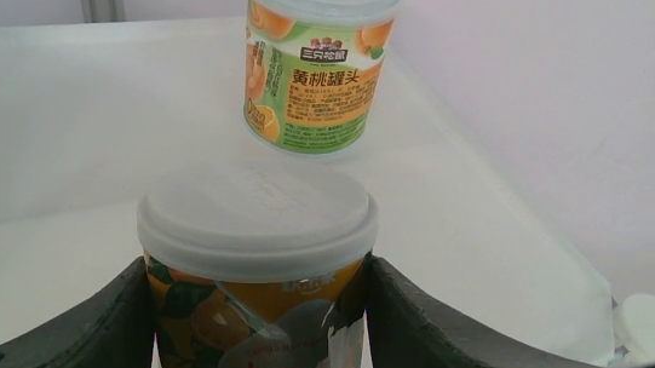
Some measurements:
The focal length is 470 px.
Query: Can you confirm the jaws are lined up with the green-and-orange can at pixel (x=319, y=49) to within 1 centimetre? True or false?
Result: False
Query: How far is the small orange-labelled can at pixel (x=256, y=321) from where the picture was taken (centimeters)? No need to be exact. Spell it out.
Result: Ten centimetres
Query: How far ahead of the fingertips is the green-and-orange can at pixel (x=319, y=49), measured along the gripper's pointing direction (centimeters)? No need to be exact. Spell it out.
Result: Eleven centimetres
